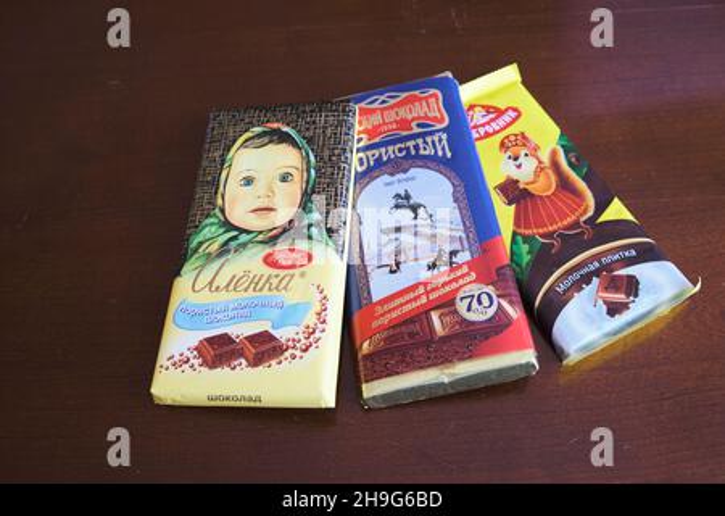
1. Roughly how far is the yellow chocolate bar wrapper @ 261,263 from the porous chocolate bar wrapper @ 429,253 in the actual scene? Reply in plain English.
Measured in 3D, the distance from the yellow chocolate bar wrapper @ 261,263 to the porous chocolate bar wrapper @ 429,253 is 80 millimetres.
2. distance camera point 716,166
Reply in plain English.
Seen from the camera, point 716,166 lies at a depth of 554 millimetres.
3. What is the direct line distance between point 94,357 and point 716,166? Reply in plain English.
Between point 94,357 and point 716,166, the distance is 323 millimetres.
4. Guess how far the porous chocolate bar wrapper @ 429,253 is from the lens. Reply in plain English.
From the lens, the porous chocolate bar wrapper @ 429,253 is about 522 millimetres away.
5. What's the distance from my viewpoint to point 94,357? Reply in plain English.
The photo places point 94,357 at a depth of 531 millimetres.
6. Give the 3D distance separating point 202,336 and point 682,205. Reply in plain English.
Point 682,205 lies at a distance from point 202,336 of about 243 millimetres.
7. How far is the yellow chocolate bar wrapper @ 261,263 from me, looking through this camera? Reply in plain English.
In this image, the depth of the yellow chocolate bar wrapper @ 261,263 is roughly 526 millimetres.
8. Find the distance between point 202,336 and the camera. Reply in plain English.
Point 202,336 lies at roughly 513 millimetres from the camera.
